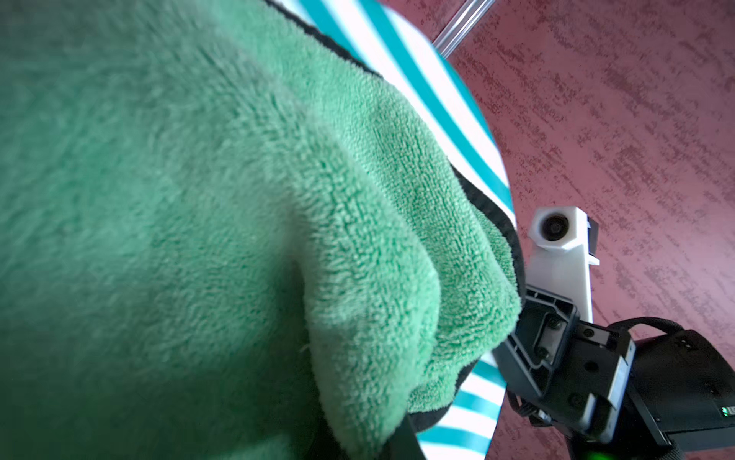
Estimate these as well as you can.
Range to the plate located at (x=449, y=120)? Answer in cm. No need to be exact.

13 cm

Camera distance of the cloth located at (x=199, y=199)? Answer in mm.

54 mm

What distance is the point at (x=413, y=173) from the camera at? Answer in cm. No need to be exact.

9 cm

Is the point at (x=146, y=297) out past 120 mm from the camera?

no

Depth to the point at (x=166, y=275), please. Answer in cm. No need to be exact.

6 cm

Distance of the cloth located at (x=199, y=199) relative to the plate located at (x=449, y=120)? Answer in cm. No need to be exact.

12 cm

